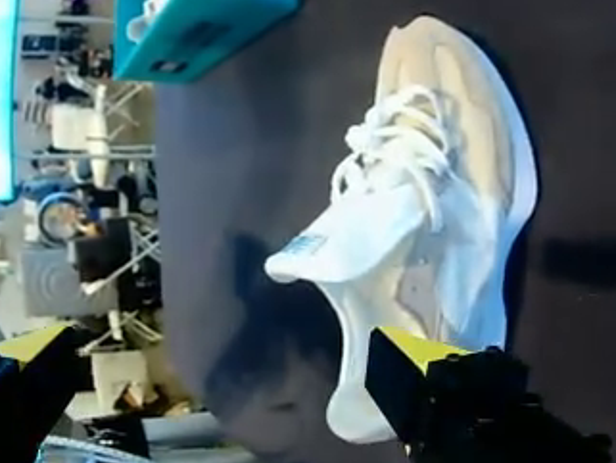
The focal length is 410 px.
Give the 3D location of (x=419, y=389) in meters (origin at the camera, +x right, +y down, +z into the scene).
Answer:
(0.027, 0.036, 0.086)

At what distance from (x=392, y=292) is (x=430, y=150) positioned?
80 millimetres

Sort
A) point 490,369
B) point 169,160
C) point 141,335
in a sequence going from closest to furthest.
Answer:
point 490,369 → point 169,160 → point 141,335

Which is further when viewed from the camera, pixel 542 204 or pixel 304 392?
pixel 304 392

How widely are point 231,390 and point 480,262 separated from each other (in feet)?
1.776

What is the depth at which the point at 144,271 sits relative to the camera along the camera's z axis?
287.2 centimetres

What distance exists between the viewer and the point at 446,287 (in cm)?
21.4

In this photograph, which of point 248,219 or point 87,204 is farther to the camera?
point 87,204

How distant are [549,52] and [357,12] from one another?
19.7 cm

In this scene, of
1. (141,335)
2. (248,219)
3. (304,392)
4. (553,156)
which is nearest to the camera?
(553,156)

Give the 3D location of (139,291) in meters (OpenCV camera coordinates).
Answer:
(-1.300, 0.492, 2.952)

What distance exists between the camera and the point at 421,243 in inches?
8.13

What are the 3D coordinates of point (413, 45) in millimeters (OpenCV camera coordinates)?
(73, -116, 236)

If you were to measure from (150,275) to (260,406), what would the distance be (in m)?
2.604

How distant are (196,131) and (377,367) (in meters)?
0.646

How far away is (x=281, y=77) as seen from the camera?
0.461 m

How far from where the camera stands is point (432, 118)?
0.221 metres

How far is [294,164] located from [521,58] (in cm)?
28.3

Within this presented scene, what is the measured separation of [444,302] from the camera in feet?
0.701

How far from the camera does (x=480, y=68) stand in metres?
0.226

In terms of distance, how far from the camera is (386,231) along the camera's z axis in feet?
0.626

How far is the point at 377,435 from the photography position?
23.0 centimetres

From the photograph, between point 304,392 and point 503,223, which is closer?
point 503,223
